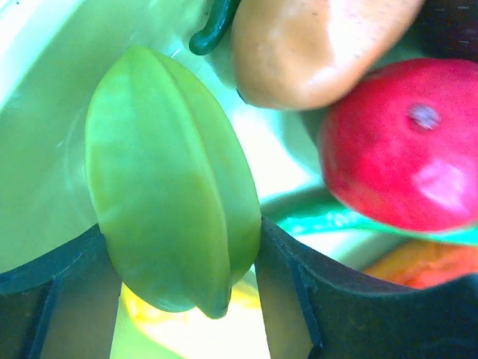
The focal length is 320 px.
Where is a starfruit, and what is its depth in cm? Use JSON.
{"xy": [172, 186], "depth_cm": 9.7}
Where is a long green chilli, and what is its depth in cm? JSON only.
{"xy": [205, 40], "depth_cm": 14.7}
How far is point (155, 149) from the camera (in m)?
0.097
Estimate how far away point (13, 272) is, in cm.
7.7
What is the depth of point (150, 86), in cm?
9.7
